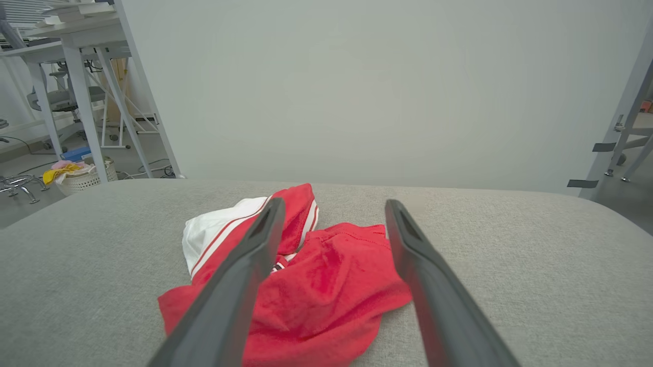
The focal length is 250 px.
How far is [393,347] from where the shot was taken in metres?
0.204

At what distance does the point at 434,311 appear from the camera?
0.204ft

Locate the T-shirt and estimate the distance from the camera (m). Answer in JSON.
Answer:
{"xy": [326, 285], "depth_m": 0.196}

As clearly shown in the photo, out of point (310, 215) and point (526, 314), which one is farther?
point (310, 215)

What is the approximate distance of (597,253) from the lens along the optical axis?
28.7 cm

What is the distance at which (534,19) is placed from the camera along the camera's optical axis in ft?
1.516

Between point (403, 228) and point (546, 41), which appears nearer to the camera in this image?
point (403, 228)

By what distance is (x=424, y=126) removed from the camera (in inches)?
23.92

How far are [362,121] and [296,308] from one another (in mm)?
529

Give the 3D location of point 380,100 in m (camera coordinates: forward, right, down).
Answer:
(0.602, 0.130, -0.197)

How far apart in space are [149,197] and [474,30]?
71.9 cm

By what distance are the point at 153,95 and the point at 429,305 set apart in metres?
0.922

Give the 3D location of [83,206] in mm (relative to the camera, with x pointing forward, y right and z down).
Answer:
(463, -462, 46)

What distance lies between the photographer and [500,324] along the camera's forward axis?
0.212m

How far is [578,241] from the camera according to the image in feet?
0.996

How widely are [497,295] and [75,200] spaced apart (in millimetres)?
735

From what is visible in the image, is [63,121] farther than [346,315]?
Yes

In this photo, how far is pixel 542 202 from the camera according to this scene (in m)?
0.402
